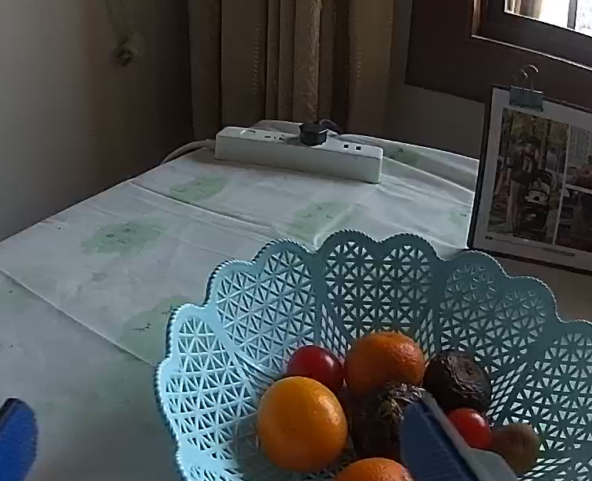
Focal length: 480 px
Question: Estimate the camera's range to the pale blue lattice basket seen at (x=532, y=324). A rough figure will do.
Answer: ~0.24 m.

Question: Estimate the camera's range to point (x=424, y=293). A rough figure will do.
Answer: ~0.28 m.

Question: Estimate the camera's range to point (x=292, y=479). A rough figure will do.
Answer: ~0.19 m.

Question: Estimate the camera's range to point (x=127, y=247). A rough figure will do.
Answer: ~0.35 m.

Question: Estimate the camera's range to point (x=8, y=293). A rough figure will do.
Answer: ~0.28 m.

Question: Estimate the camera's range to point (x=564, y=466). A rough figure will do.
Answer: ~0.18 m.

